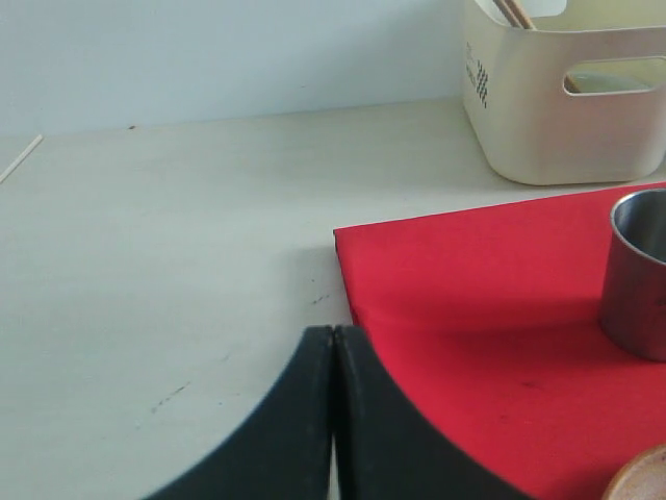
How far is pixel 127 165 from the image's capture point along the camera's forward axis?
0.587 m

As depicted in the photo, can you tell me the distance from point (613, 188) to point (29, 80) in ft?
2.162

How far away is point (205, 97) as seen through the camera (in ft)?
2.140

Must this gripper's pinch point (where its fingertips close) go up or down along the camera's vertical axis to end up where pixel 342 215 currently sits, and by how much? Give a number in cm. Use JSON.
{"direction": "up", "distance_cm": 4.3}

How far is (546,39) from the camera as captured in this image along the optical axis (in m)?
0.395

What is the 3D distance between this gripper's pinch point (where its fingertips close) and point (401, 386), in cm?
19.3

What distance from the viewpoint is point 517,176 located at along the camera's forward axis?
481mm

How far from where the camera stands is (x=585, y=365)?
30.1cm

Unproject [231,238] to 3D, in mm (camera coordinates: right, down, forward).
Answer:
(-88, 10, 453)

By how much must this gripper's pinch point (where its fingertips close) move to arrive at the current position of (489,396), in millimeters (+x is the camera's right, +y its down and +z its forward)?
(87, 63, 170)

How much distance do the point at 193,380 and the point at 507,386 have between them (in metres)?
0.192

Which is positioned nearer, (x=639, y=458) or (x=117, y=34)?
(x=639, y=458)

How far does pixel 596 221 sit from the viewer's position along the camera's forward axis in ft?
1.321

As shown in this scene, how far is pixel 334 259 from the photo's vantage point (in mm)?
414

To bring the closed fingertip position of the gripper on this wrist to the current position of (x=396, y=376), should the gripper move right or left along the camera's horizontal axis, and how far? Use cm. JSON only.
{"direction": "right", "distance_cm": 3.7}

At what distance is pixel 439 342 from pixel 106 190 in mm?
392

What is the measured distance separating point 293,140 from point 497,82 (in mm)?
244

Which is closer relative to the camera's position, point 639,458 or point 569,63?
point 639,458

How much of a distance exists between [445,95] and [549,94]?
253mm

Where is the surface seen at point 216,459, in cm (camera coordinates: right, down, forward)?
(-1.5, 3.0, 6.6)

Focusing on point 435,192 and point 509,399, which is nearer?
point 509,399

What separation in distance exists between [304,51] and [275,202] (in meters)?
0.229

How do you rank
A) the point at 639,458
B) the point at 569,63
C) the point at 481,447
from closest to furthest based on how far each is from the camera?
1. the point at 639,458
2. the point at 481,447
3. the point at 569,63

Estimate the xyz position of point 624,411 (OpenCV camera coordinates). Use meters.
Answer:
(0.156, 0.098, 0.274)

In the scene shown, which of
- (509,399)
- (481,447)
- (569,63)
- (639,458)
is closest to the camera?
(639,458)

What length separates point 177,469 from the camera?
0.281 metres

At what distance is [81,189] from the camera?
1.805ft
